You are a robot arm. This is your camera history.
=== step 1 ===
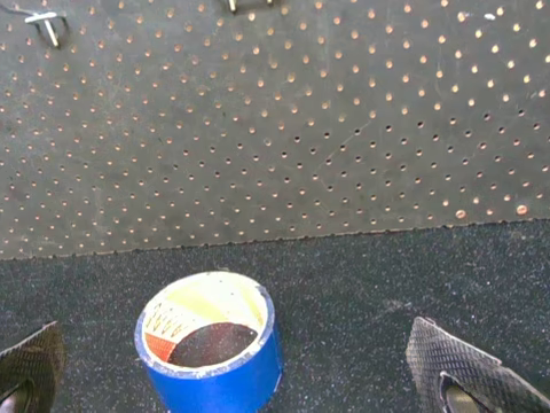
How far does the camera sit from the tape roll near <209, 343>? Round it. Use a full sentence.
Judging by eye, the tape roll near <209, 343> is 28 cm from the camera.

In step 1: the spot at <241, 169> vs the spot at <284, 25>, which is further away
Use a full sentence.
From the camera's viewpoint, the farther of the spot at <241, 169> and the spot at <284, 25> is the spot at <241, 169>.

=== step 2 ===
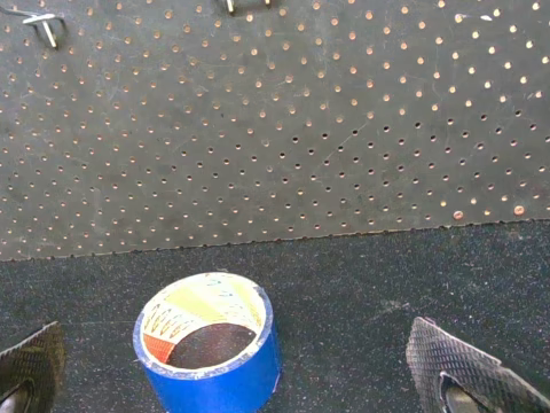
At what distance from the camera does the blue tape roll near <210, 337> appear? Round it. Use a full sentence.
In camera coordinates, the blue tape roll near <210, 337> has a depth of 29 cm.

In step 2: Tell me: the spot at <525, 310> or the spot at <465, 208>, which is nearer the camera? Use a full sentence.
Of the spot at <525, 310> and the spot at <465, 208>, the lower depth value goes to the spot at <525, 310>.

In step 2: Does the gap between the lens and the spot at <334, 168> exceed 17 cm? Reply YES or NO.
YES

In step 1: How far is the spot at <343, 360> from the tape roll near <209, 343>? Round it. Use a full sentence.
A straight line from the spot at <343, 360> to the tape roll near <209, 343> would be 10 cm long.

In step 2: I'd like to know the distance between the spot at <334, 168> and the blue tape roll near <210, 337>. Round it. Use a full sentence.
Measured in 3D, the distance from the spot at <334, 168> to the blue tape roll near <210, 337> is 18 cm.

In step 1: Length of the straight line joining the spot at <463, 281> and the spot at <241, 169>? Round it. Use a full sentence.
As the crow flies, the spot at <463, 281> to the spot at <241, 169> is 21 cm.

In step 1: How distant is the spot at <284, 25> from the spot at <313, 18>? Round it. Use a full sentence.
A string stretched from the spot at <313, 18> to the spot at <284, 25> would measure 2 cm.

